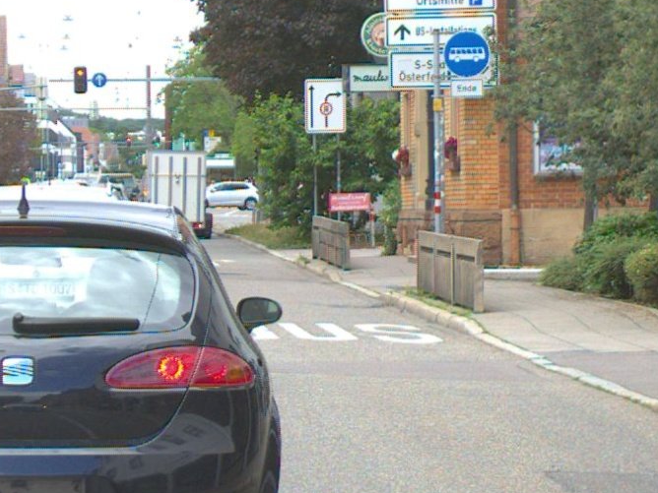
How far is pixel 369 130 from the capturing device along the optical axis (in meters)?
74.3

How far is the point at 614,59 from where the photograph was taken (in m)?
39.5

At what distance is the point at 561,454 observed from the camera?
19.4 metres

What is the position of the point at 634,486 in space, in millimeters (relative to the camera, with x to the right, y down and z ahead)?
(1572, 1228, 17486)

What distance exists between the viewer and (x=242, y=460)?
414 inches

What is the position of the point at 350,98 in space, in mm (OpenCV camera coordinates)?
(463, -3223, 74275)

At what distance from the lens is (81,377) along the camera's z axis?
34.5ft

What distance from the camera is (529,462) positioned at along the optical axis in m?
18.8

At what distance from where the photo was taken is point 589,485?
688 inches

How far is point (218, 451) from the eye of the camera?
1045 cm

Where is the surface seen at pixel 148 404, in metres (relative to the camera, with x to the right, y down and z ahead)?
(-0.56, 0.49, 10.43)

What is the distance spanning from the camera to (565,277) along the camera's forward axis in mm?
43780
